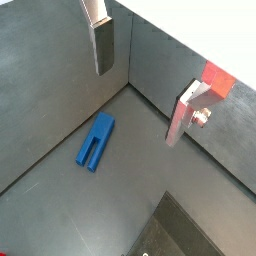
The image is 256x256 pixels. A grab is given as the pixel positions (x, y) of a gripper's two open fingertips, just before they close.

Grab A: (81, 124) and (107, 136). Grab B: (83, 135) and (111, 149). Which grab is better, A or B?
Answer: B

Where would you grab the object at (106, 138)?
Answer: [[84, 135], [110, 148]]

